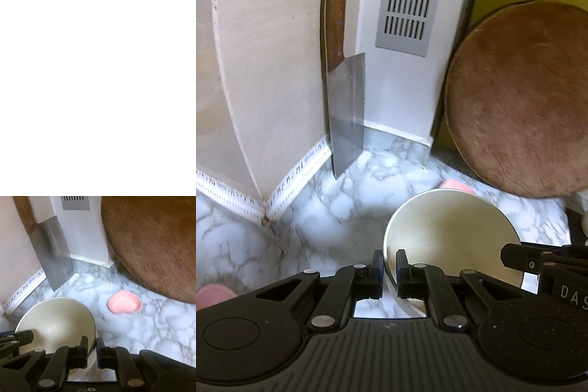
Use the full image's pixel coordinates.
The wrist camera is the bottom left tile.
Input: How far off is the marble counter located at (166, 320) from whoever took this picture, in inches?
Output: The marble counter located at (166, 320) sits about 12.5 inches away.
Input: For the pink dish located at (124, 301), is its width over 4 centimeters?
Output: Yes.
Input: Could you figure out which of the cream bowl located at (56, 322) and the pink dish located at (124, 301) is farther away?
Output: The pink dish is further away.
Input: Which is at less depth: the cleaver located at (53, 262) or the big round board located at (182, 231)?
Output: The big round board is closest.
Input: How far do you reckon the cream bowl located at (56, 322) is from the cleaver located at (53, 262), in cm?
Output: Straight line: 22.9 centimeters.
